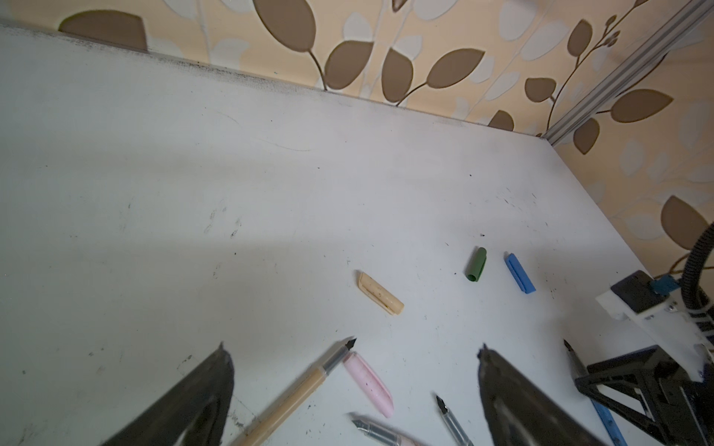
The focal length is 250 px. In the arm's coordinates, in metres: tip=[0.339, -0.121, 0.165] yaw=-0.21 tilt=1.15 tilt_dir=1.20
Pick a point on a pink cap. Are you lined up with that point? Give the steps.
Pink cap: pixel (358, 367)
Going straight down, the gripper lands at: (292, 399)
Offset right in the picture ~ 0.056 m
Offset up in the picture ~ 0.023 m
Picture right, in the arm's axes = (cos(yaw), sin(yaw)) = (cos(-0.21), sin(-0.21)) = (0.978, -0.208)
Picture up, in the arm's axes = (-sin(yaw), cos(yaw)) = (0.208, 0.978)
Move = offset right * picture right + offset up * picture up = 0.056 * (0.978, -0.208) + 0.023 * (0.208, 0.978) = (0.060, 0.011) m
New position = tip + move = (0.339, -0.121) + (0.060, 0.011) = (0.399, -0.110) m
Length of the move = sqrt(0.060**2 + 0.011**2) = 0.061 m
Lined up (within 0.02 m)? 0.061 >= 0.02, so no
